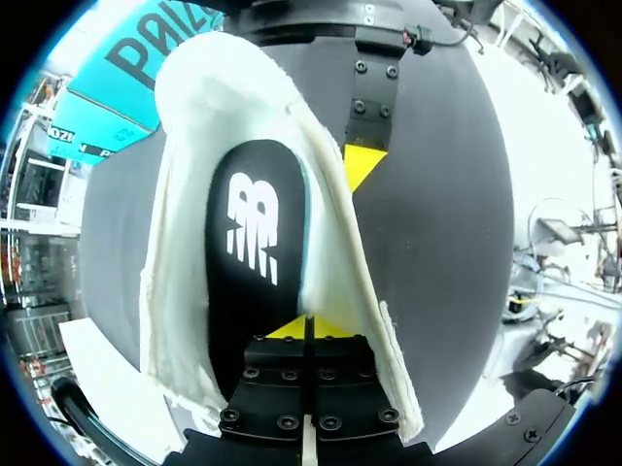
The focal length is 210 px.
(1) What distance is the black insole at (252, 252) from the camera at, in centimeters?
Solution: 11.6 cm
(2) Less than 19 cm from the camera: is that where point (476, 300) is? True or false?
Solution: True
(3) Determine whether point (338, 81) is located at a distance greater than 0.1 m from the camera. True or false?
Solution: True
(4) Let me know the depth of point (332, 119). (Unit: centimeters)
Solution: 14.1 cm
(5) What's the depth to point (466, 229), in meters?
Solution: 0.123 m
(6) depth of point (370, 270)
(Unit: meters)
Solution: 0.134 m
